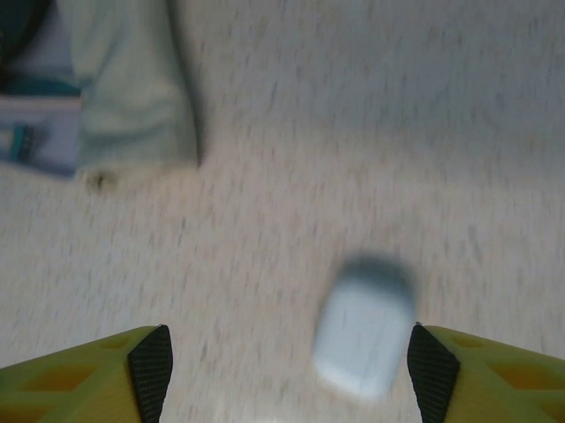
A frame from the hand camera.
What is the distance between the camera and the surface at column 508, row 87? [inches] Round it.
Maybe 7 inches.
In this image, is the surface at column 522, row 370 over 1.8 inches away from the camera?
Yes
Estimate depth: the surface at column 499, row 113. [inches] Round it.
Maybe 7 inches.
What's the depth of the surface at column 80, row 133 in this frame? [inches] Round it.
I'd say 9 inches.
Which is closer to the camera if you compare the surface at column 525, row 323 and the surface at column 370, row 73?
The closer one is the surface at column 525, row 323.
From where this photo was taken, how far away is the surface at column 505, row 297? [inches] Round it.
7 inches or so.
So how far is the surface at column 508, row 87 from the surface at column 525, row 323? [inches] Round it.
Roughly 5 inches in a straight line.
How far is the surface at column 370, row 73 away from the surface at column 499, row 113? [inches] Round it.
Close to 3 inches.
